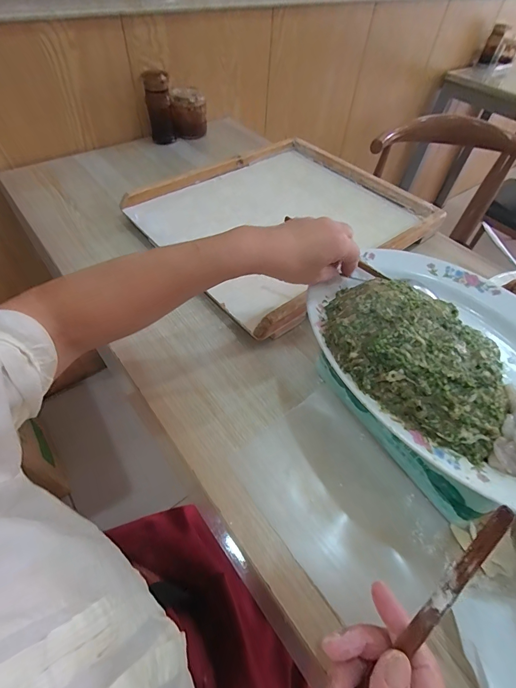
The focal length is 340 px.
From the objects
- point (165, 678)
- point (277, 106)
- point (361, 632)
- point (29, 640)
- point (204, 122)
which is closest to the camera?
point (29, 640)

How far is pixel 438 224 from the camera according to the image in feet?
1.981

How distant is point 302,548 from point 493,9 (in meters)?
1.965

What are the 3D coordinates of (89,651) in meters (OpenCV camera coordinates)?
(-0.104, 0.190, 0.209)

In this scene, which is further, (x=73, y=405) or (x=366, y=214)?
(x=73, y=405)

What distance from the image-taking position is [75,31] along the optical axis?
0.603 meters

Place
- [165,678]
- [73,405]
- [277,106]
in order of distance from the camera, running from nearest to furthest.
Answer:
[165,678], [277,106], [73,405]

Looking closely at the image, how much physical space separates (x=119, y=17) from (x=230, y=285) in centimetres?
57.2

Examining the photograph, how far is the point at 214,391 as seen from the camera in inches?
16.36

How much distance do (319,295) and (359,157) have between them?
1.311m

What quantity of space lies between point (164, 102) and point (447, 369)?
2.599ft

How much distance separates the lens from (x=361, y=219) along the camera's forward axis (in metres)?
0.638

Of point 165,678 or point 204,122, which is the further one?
point 204,122

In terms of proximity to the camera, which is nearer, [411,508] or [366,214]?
[411,508]

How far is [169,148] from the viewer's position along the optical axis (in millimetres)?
780

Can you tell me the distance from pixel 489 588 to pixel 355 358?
0.788ft

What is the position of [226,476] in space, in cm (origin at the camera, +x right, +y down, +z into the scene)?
(-3.3, 13.9, 35.4)

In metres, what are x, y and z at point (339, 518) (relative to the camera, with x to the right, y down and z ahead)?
(0.080, 0.170, 0.330)

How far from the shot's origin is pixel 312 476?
35.6 cm

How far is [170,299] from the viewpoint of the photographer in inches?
12.72

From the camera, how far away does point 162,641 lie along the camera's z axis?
10.16 inches

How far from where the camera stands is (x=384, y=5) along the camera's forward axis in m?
1.018

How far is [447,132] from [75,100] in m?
0.983
